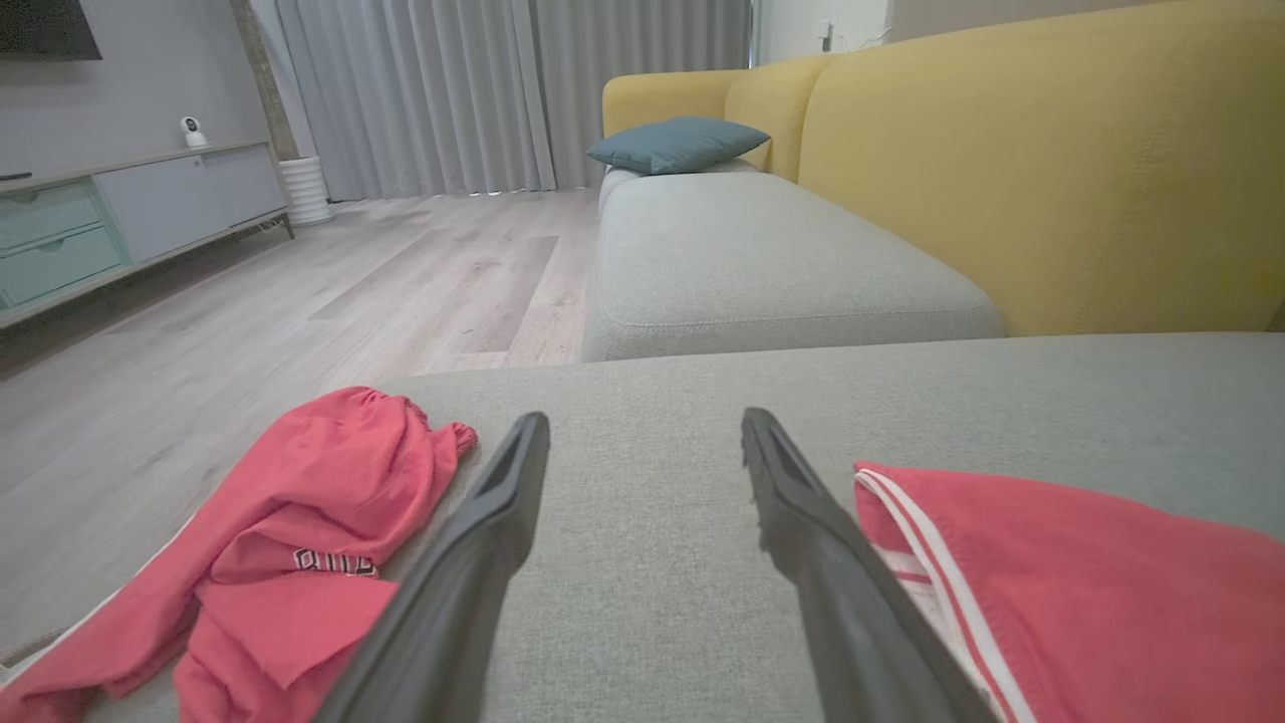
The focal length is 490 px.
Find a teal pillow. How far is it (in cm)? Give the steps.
Location: (685, 144)
Endpoints: (587, 152), (769, 138)
Apparent size = √((769 − 587)² + (152 − 138)²) = 183 px
Actual size ≈ 65.5 cm
Distance from the camera = focal length × actual size ÷ apparent size = 490 × 65.5 ÷ 183 = 175.4 cm
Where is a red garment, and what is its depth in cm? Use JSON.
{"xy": [265, 573], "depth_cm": 22.3}
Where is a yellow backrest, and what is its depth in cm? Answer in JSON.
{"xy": [1055, 147], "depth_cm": 58.9}
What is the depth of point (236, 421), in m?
1.08
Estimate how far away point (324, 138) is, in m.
3.37
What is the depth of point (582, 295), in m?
1.68
